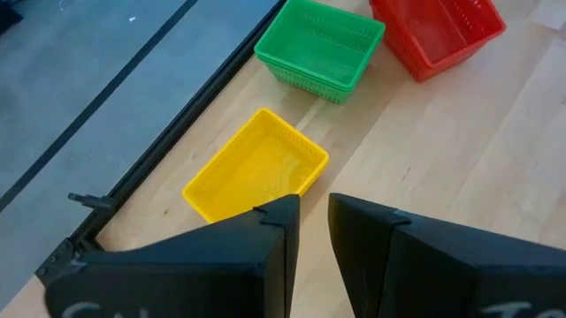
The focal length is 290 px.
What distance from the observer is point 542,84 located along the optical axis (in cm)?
40.4

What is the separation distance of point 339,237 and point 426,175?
0.337 m

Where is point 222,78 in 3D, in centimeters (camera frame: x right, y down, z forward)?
(-10.2, -13.5, 46.3)

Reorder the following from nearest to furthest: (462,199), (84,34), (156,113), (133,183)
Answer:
1. (462,199)
2. (133,183)
3. (156,113)
4. (84,34)

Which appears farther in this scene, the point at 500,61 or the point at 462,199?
the point at 500,61

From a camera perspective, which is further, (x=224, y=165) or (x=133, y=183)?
(x=133, y=183)

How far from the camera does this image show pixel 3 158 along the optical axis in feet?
4.896

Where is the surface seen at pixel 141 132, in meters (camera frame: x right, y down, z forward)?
(-0.686, -0.134, 1.353)

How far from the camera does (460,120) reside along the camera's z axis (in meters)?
0.401

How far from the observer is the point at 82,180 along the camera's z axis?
1.334 metres

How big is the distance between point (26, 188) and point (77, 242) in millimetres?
1415

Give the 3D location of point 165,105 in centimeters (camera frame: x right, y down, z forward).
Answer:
(-57.8, -26.9, 137.9)

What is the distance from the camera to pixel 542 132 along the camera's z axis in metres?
0.379

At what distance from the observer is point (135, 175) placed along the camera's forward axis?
1.393ft

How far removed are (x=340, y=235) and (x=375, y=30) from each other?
39.4 centimetres

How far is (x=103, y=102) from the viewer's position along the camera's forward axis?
152.1 cm

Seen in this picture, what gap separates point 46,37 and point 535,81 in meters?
2.386

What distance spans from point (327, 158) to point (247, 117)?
0.563ft

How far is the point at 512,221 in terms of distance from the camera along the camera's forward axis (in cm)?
34.6

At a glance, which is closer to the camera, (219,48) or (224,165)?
(224,165)

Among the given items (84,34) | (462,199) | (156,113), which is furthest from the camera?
(84,34)

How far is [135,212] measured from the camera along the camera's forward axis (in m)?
0.415

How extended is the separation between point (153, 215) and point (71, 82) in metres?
1.644
